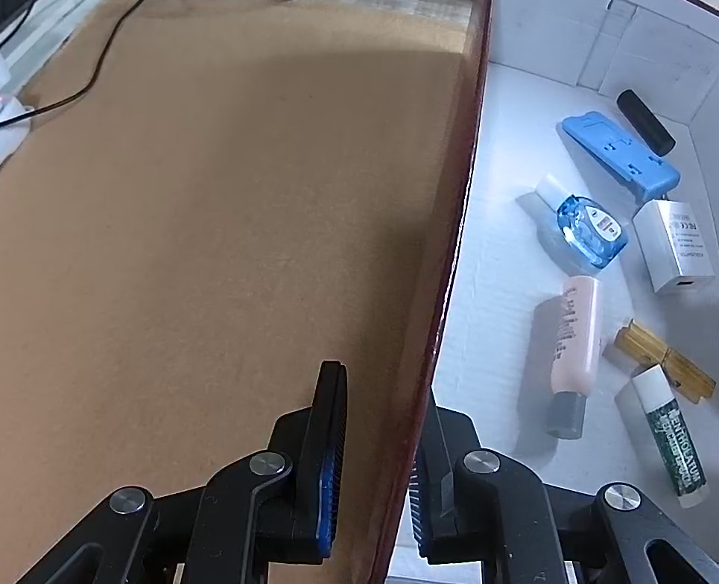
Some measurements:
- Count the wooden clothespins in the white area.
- One
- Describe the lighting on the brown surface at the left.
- Uneven, with soft shadows
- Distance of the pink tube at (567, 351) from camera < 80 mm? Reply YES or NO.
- NO
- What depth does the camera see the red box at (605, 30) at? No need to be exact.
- 232 mm
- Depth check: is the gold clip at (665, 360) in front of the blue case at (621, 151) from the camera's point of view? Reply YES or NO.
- YES
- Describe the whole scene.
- A black two-fingered gripper reaches in from the bottom, with its fingers on either side of a dark reddish-brown divider. To the left is an open brown surface with a black cable at its upper edge. To the right is a white-lined area holding small items, including bottles, a blue plastic item, a white adapter, a wooden clothespin and a tube.
